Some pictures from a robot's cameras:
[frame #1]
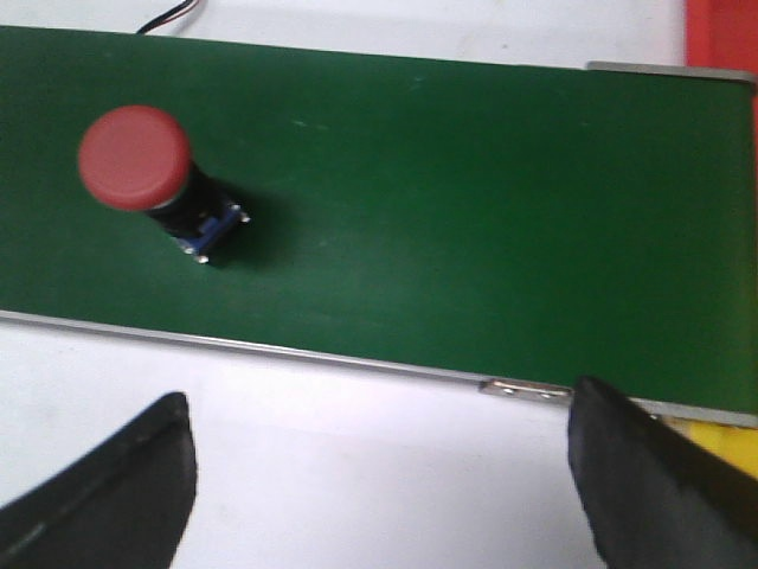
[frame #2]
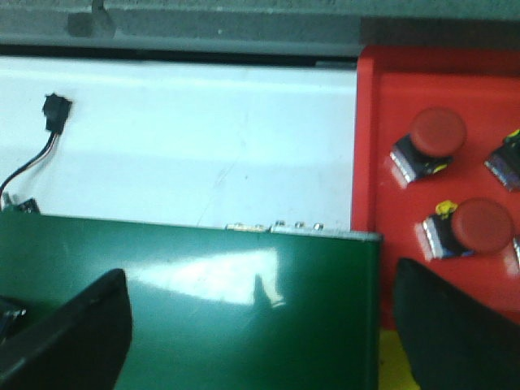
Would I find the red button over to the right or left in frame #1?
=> Left
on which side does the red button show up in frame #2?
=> Right
